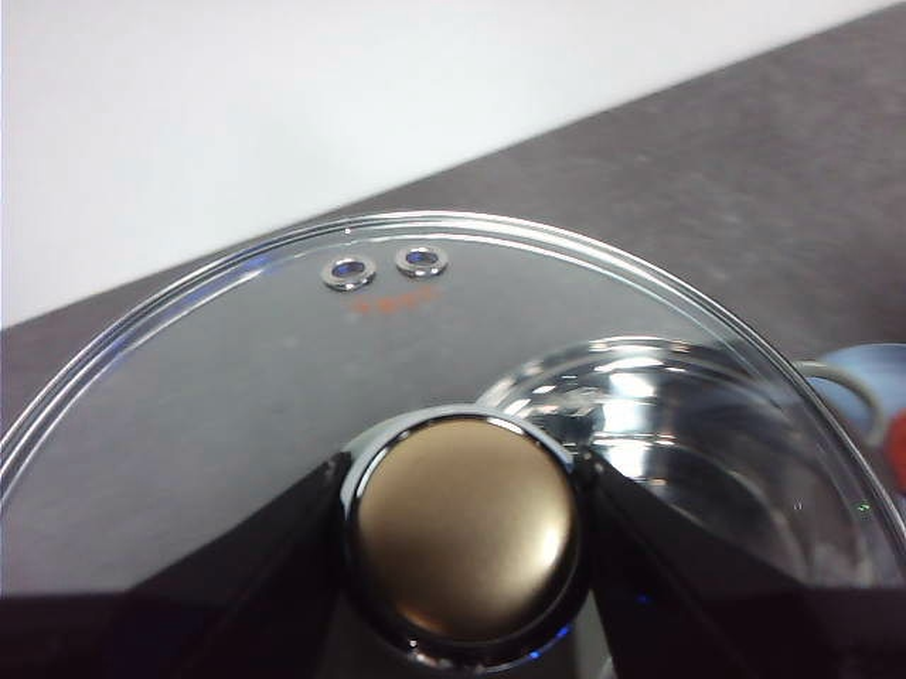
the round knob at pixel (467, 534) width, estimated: 3.7 cm
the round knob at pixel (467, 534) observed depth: 10.4 cm
